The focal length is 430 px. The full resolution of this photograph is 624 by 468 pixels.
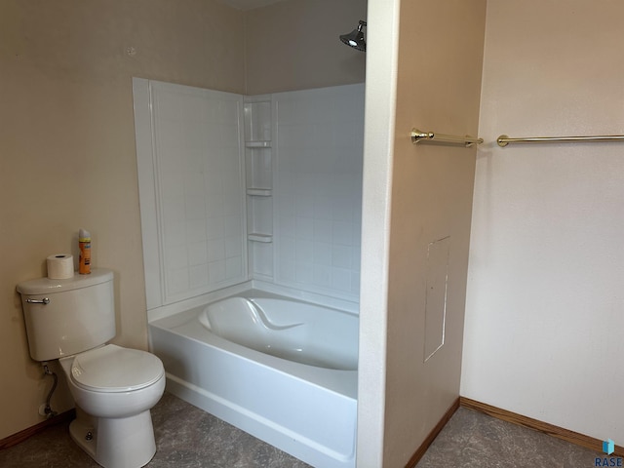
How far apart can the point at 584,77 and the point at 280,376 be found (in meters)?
1.91

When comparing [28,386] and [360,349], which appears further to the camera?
[28,386]

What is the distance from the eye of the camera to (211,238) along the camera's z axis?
2932 mm

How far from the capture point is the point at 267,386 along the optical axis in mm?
2086

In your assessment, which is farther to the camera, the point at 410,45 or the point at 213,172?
the point at 213,172

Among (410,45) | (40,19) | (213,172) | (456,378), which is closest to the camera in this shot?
(410,45)

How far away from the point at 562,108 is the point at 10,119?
8.19 feet

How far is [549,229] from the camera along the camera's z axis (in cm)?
208

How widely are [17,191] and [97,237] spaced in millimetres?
440

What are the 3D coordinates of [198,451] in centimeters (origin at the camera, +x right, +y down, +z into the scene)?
(-54, 104, 208)

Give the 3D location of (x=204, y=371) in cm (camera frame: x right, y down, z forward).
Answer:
(-59, 75, 237)

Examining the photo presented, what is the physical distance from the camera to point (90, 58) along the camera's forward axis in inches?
87.0

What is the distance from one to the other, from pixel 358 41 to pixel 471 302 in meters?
1.48

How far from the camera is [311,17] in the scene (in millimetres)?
2684

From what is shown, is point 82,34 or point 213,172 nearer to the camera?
point 82,34

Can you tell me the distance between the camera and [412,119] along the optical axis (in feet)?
5.24

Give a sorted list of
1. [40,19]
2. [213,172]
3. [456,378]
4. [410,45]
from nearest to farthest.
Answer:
[410,45] → [40,19] → [456,378] → [213,172]

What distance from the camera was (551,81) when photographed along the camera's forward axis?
6.55ft

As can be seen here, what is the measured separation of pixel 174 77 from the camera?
2.60m

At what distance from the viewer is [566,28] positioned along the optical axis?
193 centimetres

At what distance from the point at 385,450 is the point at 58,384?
1.69 metres

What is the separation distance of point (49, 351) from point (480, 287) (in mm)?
2174

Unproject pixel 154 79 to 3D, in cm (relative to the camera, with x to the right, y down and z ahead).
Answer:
(-90, -89, 249)
